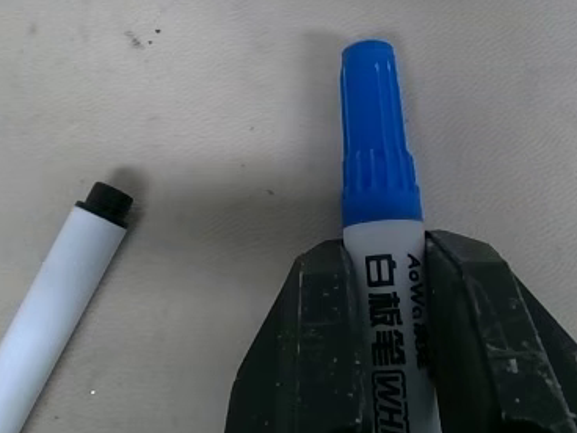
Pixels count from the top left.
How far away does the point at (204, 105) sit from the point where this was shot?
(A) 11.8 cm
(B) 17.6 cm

A

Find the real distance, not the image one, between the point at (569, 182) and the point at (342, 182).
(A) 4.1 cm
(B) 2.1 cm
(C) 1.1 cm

A

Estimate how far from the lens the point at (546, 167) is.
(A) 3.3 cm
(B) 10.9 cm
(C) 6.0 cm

B

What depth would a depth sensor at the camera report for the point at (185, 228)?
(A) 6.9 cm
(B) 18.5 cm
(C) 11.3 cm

C

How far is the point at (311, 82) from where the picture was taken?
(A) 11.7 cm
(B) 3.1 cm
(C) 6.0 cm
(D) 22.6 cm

A

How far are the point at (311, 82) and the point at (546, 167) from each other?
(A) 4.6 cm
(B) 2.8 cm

A

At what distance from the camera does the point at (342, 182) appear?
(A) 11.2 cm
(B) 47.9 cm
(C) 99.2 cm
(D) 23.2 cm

A

